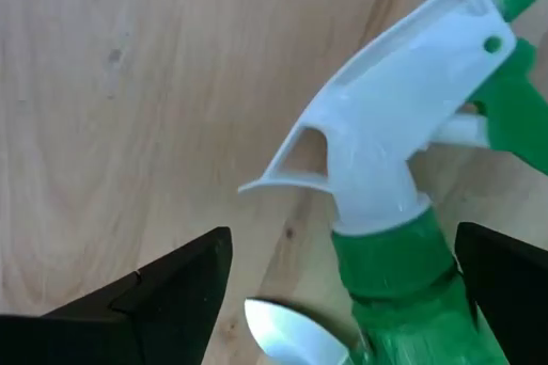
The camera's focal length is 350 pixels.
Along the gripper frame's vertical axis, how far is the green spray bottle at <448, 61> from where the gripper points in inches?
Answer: About 2.1 in up.
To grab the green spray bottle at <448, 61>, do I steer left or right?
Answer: That's right.
